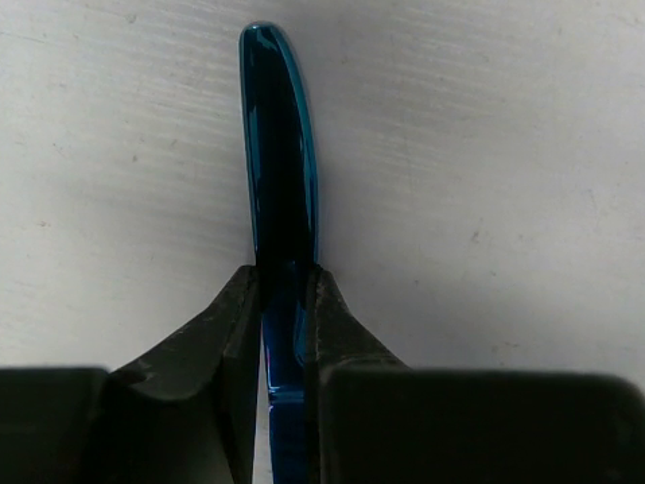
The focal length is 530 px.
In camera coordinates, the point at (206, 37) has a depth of 11.8cm.
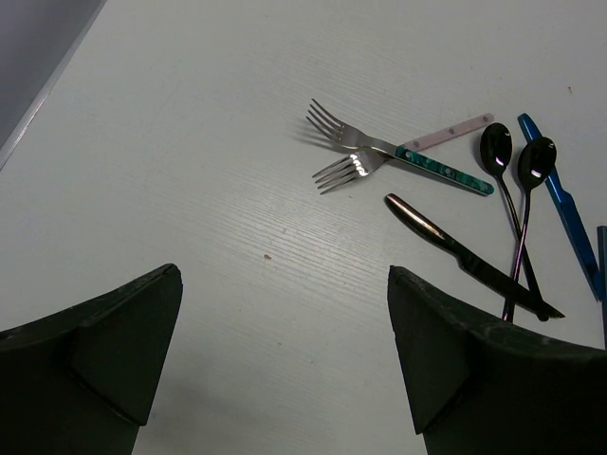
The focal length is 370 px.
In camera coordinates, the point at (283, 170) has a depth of 36.6cm.
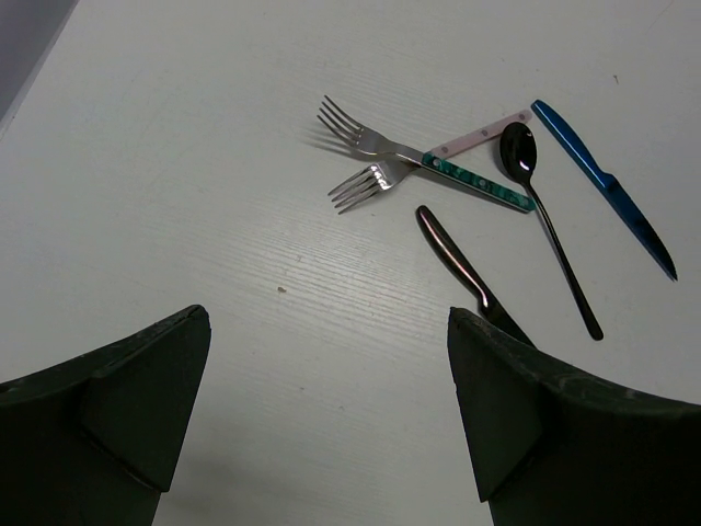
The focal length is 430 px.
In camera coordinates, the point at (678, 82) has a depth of 45.3cm.
